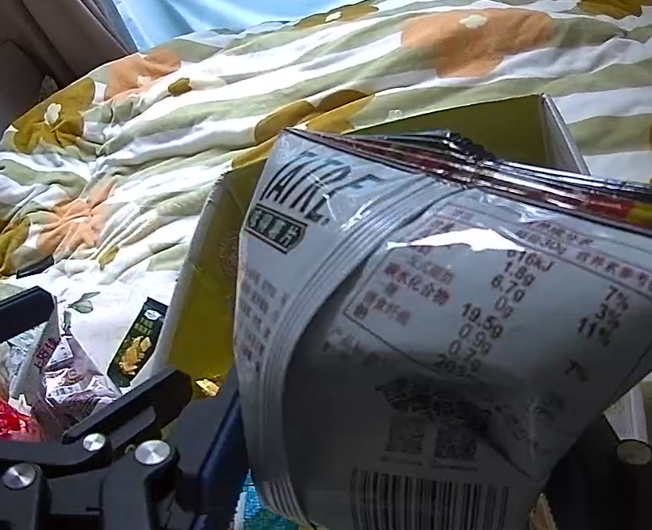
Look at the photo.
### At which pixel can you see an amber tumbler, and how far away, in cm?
Not in the image.

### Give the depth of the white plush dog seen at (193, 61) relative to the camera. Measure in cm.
Not visible.

### At what distance from the camera does the grey chip bag seen at (451, 368) appear in cm?
Approx. 6.5 centimetres.

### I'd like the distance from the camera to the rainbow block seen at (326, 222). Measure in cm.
No rainbow block in view.

### Please tell me the depth of the point at (320, 285) as seen from the camera. Measure in cm.
Approx. 7.8 centimetres.

### What's the camera's distance to the point at (553, 63) in cm?
Approx. 70.9 centimetres.

